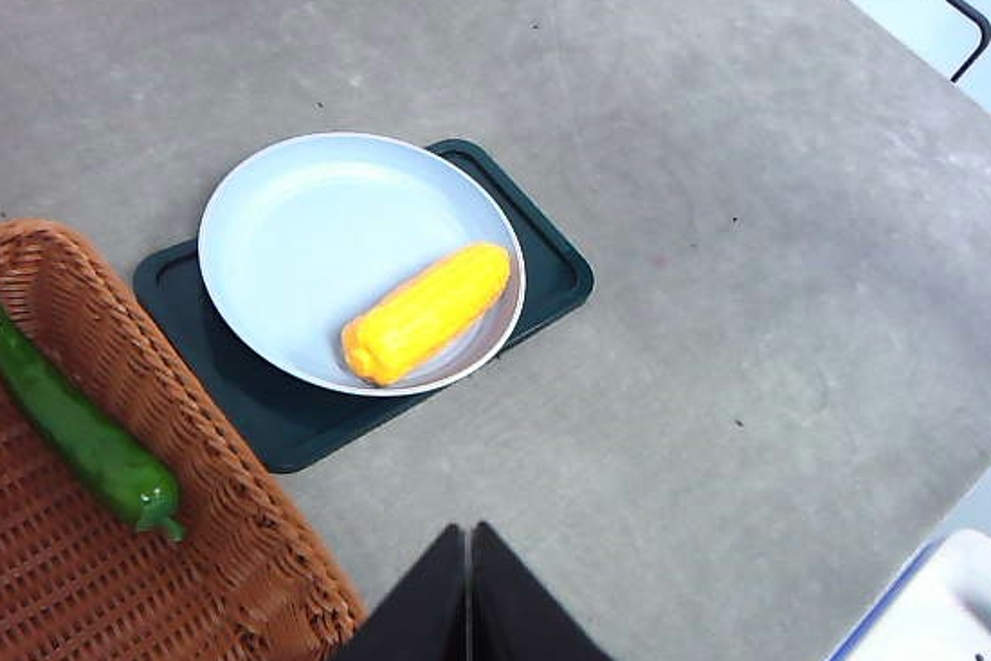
(1) If every pixel's x is replaced by image width minus x, does the corn then sit to the right or left of the green pepper at (62, 411)?
Solution: Left.
(2) If the corn slid steadily leftward across the picture while the green pepper at (62, 411) stayed put, would their side-to-side gap shrink at first?
Solution: Yes.
(3) The basket at (44, 638) would fall on which page of a book spread, left or right, if the image is printed mirrored?
Solution: Right.
